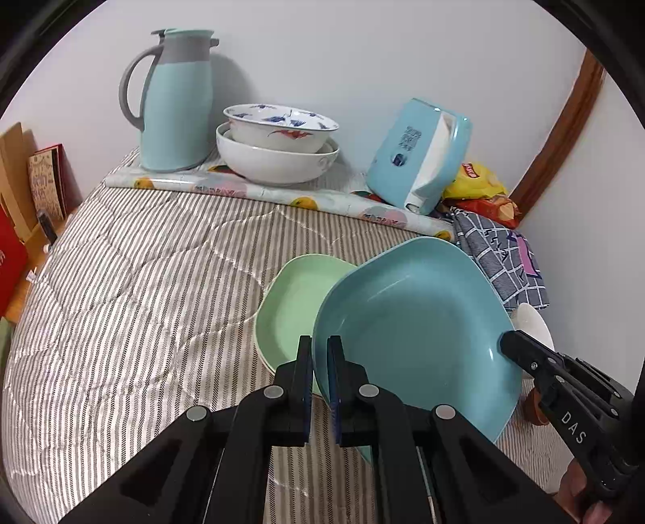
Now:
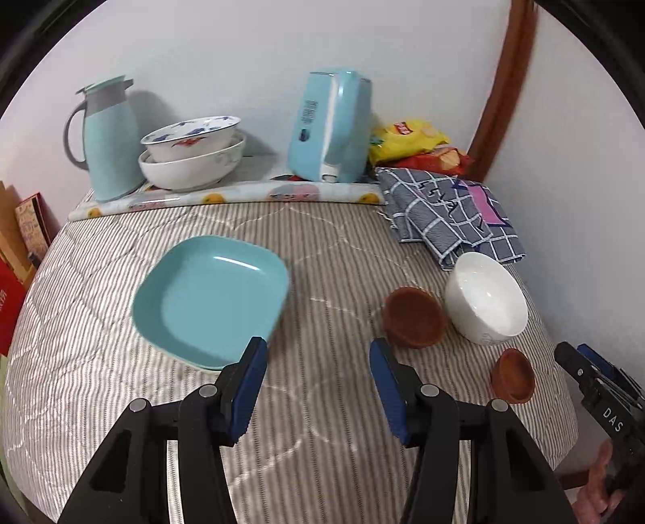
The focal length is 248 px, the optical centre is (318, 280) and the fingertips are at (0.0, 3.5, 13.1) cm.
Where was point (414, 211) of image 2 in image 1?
[484, 258]
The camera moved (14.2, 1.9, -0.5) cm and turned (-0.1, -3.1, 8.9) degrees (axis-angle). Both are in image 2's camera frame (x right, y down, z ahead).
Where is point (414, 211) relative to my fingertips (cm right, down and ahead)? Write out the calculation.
Match in image 1: (484, 258)
Lens distortion: too large to triangulate
Estimated depth ≈ 32.0 cm
Right of the camera ≈ 13.4 cm
Down from the camera ≈ -9.7 cm
From the fingertips = (right, down, depth) − fingertips = (13.4, -9.7, 32.0) − (0.0, 3.5, 13.1) = (13.4, -13.2, 18.9) cm
Between the fingers? no
